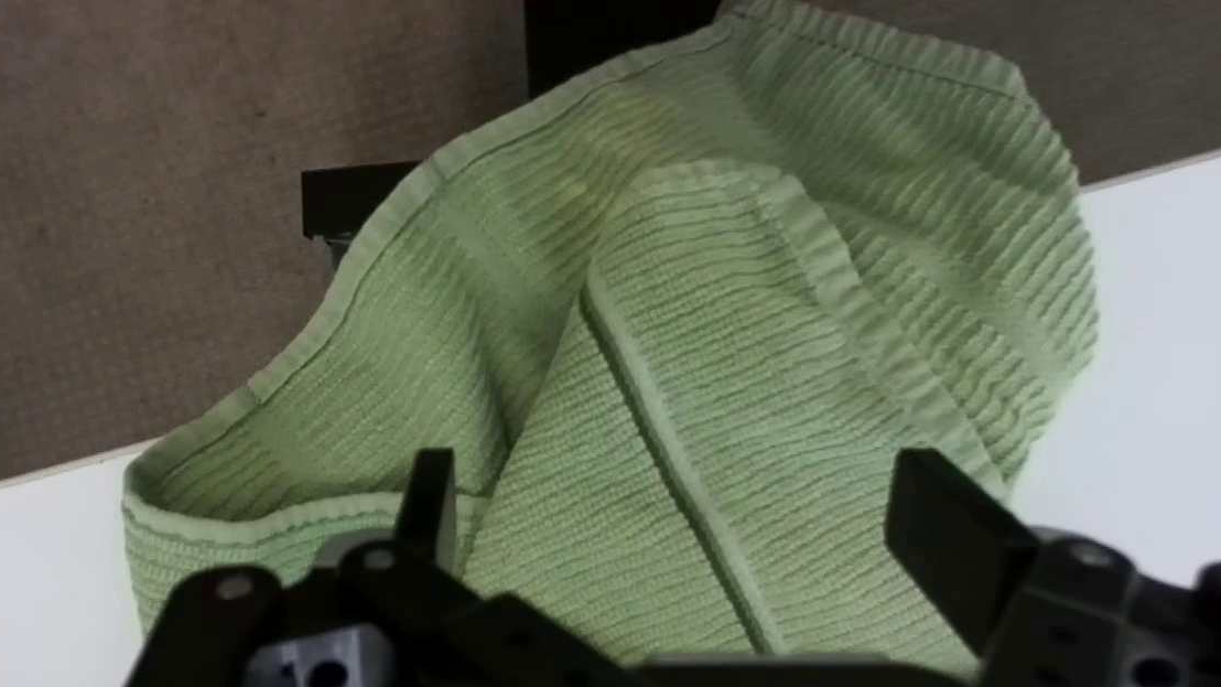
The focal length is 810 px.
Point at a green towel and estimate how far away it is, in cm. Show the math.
Position in the image: (722, 281)
Edge pixels: (326, 298), (1085, 361)
Size in pixels = √((1085 − 326)² + (361 − 298)²) = 762 px
Real size ≈ 20.3 cm
Distance = focal length × real size ÷ size in pixels = 810 × 20.3 ÷ 762 = 21.6 cm
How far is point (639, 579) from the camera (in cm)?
20.5
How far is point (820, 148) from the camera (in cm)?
24.6
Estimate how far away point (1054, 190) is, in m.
0.217
